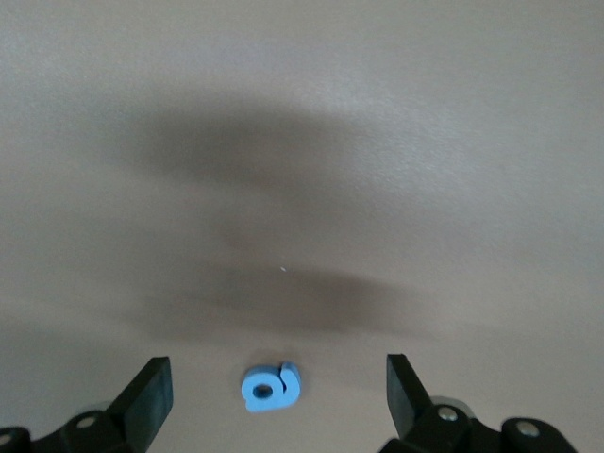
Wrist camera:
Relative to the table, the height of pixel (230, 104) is 0.000 meters.
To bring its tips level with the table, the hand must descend 0.040 meters.
